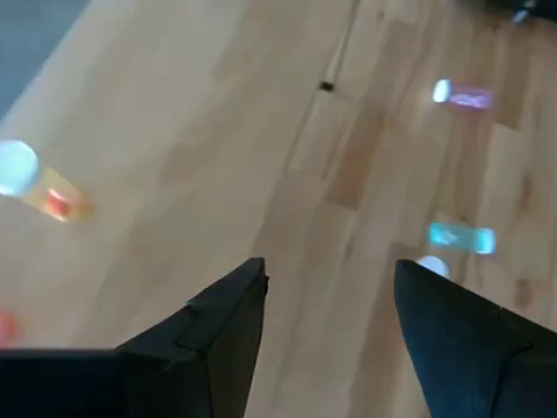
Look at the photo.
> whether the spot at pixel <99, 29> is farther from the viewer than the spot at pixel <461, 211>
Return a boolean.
false
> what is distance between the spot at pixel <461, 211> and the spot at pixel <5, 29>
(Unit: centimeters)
around 174.4cm
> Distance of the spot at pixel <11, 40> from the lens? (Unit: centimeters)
around 144.7cm
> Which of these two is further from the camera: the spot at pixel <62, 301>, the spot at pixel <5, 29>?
the spot at pixel <5, 29>
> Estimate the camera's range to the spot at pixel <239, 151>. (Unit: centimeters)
around 26.8cm
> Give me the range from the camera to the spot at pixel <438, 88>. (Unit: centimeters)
around 46.2cm
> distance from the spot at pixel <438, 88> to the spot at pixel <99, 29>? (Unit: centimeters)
around 37.7cm
